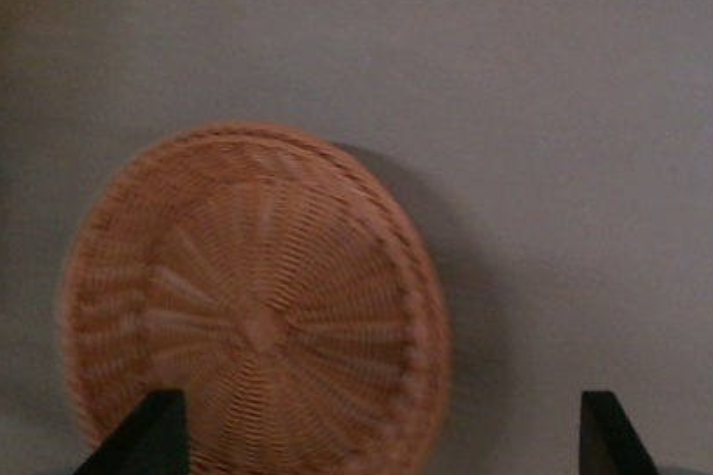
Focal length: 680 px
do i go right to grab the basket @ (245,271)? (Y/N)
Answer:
N.
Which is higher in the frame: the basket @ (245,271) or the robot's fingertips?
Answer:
The basket @ (245,271).
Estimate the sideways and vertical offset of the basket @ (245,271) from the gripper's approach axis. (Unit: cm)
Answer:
Left by 13.3 cm and down by 7.9 cm.
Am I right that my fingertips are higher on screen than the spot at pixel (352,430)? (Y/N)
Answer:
Y.
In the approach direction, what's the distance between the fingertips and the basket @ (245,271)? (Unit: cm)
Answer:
Around 32.2 cm.
